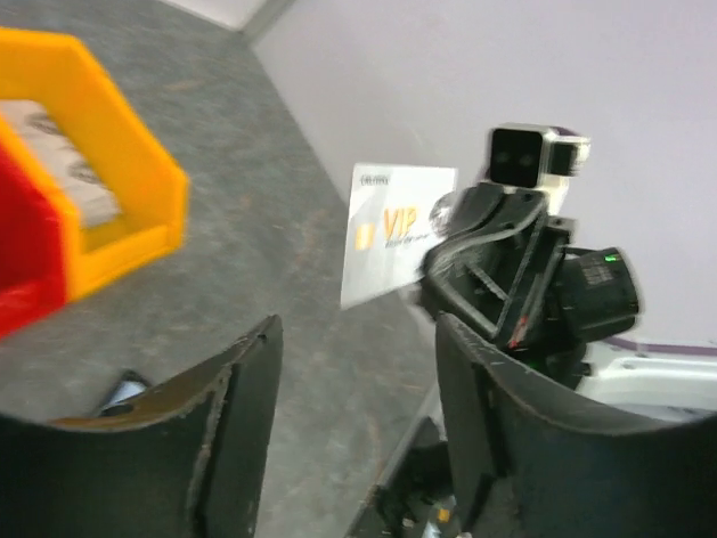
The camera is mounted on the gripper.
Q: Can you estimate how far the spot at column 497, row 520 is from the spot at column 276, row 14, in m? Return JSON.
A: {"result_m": 0.925}
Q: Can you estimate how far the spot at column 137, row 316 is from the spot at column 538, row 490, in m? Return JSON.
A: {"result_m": 0.370}
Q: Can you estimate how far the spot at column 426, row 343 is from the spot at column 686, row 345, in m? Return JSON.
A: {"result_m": 0.432}
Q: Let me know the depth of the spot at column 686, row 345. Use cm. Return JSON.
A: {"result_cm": 40.1}
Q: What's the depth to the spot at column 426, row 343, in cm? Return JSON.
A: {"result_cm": 78.9}
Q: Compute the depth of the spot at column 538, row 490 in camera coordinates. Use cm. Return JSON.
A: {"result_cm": 6.3}
